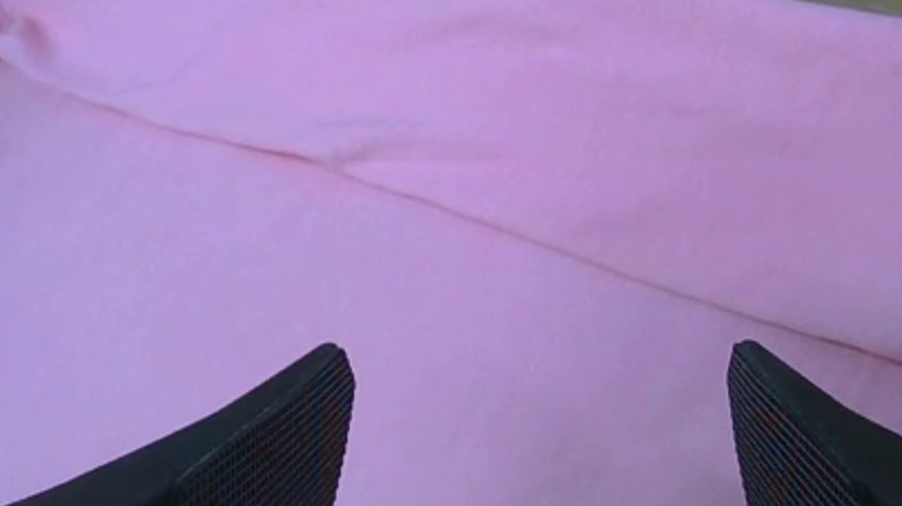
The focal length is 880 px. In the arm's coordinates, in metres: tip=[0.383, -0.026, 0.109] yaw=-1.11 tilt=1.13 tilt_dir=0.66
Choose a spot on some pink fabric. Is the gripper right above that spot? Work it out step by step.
Pink fabric: pixel (203, 132)
Where the gripper would land: (683, 393)
Gap right in the image ≈ -0.175 m
Gap up in the image ≈ 0.098 m
Image right, in the arm's axes = (cos(yaw), sin(yaw)) = (cos(-1.11), sin(-1.11)) = (0.445, -0.896)
Image up, in the arm's axes = (-sin(yaw), cos(yaw)) = (0.896, 0.445)
Move = gap right × image right + gap up × image up = -0.175 × (0.445, -0.896) + 0.098 × (0.896, 0.445) = (0.010, 0.200) m
Goal = tip + move = (0.383, -0.026) + (0.010, 0.200) = (0.393, 0.174) m
Length of the move = √(0.010² + 0.200²) = 0.200 m
Lined up (within 0.02 m)? 0.200 ≥ 0.02, so no
